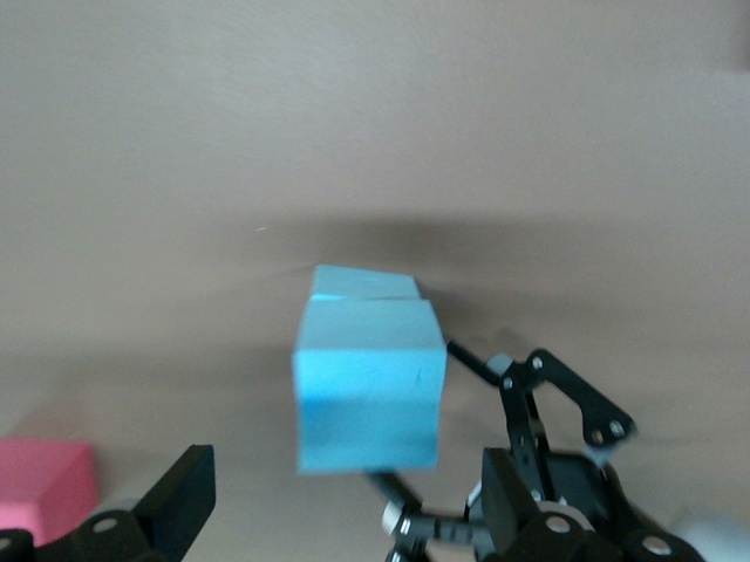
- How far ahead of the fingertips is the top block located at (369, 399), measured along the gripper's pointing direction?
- 0.9in more.
